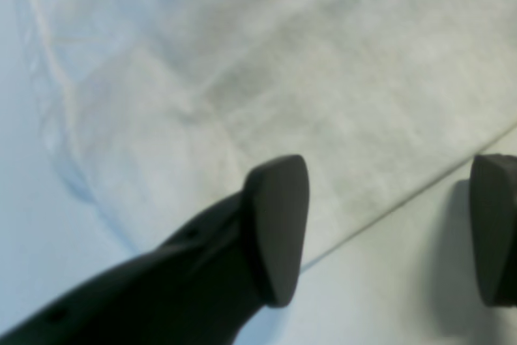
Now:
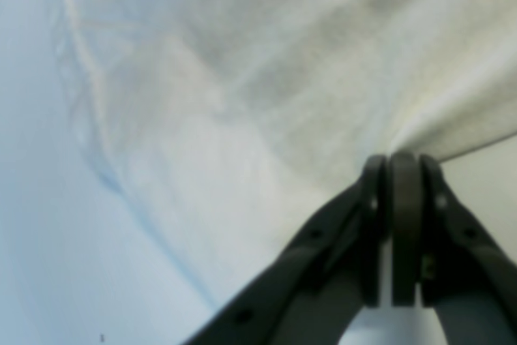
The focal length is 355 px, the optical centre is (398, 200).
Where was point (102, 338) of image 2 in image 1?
hidden
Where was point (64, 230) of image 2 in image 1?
[27, 238]
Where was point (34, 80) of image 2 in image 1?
[7, 97]
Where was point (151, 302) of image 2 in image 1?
hidden
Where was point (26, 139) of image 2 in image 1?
out of view
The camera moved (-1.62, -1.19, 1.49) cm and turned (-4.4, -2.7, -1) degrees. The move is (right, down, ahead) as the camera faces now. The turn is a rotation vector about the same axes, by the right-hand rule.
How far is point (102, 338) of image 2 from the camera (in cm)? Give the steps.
Match in image 1: hidden, so can't triangulate
Depth ≈ 16.4 cm
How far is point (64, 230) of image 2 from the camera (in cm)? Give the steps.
Match in image 1: (27, 238)
Lens distortion: too large to triangulate
Depth ≈ 16.5 cm
